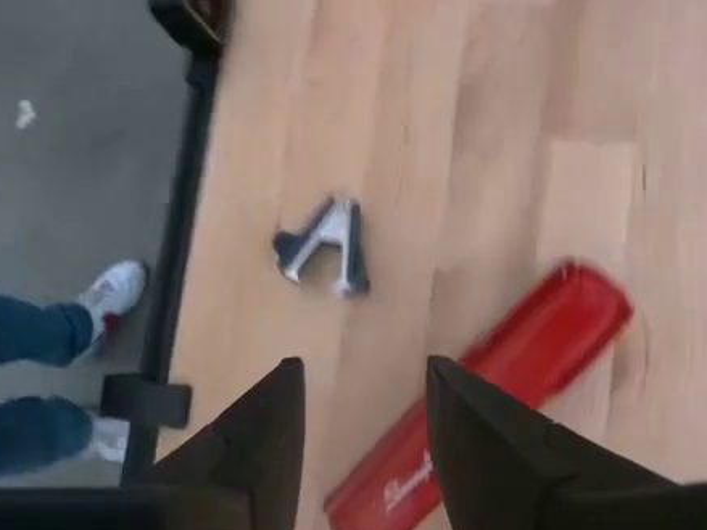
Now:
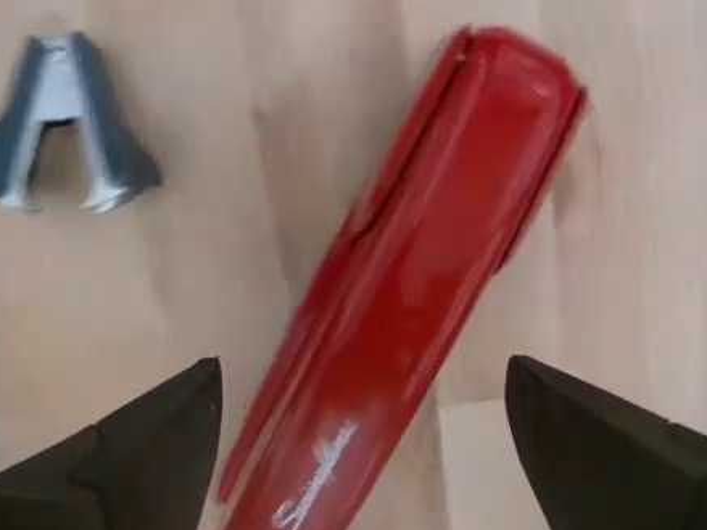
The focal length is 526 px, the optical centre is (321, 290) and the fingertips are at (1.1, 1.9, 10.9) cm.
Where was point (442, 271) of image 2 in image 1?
[520, 382]
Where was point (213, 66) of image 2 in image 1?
[421, 240]
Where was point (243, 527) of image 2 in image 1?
[364, 489]
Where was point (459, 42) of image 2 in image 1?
[566, 268]
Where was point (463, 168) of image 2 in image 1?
[549, 329]
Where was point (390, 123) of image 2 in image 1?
[514, 298]
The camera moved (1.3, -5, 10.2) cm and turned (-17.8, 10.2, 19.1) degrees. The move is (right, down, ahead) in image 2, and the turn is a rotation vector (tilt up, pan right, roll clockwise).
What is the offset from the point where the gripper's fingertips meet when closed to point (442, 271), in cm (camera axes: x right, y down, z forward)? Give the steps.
Match in image 1: (520, 382)
Lens distortion: small
Without the rotation = (520, 382) rotated by (17.8, -10.2, -19.1) degrees = (413, 167)
Disparity in y = 167 - 271 = -104 px
Pixels from centre = 167 - 290 = -123 px
Depth = (focal length * move down - pixels from centre * move ahead) / disparity = (526 * (-5) - (-123) * 10.2) / (-104) = (-2630 - (-1254.6)) / (-104) = -1375.4 / (-104) = 13.2 cm
Right of the camera = (x - centre x) * depth / focal length = (442 - 321) * 13.2 / 526 = 3.0 cm
Down from the camera = (y - centre y) * depth / focal length = (271 - 290) * 13.2 / 526 = -0.5 cm
Offset = (right, down, depth) - fingertips = (3.0, -0.5, 13.2) - (1.1, 1.9, 10.9) = (1.9, -2.4, 2.3) cm
Between the fingers? no
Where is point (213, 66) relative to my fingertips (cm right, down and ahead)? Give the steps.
Match in image 1: (421, 240)
Lens distortion: small
Without the rotation = (421, 240) rotated by (17.8, -10.2, -19.1) degrees = (280, 52)
Disparity in x = 280 - 213 = 67 px
Pixels from centre = 280 - 321 = -41 px
Depth = (focal length * move right - pixels from centre * move ahead) / disparity = (526 * 1.3 - (-41) * 10.2) / 67 = (683.8 - (-418.2)) / 67 = 1102 / 67 = 16.4 cm
Right of the camera = (x - centre x) * depth / focal length = (213 - 321) * 16.4 / 526 = -3.4 cm
Down from the camera = (y - centre y) * depth / focal length = (66 - 290) * 16.4 / 526 = -7.0 cm
Offset = (right, down, depth) - fingertips = (-3.4, -7.0, 16.4) - (1.1, 1.9, 10.9) = (-4.5, -8.9, 5.5) cm
Between the fingers? no
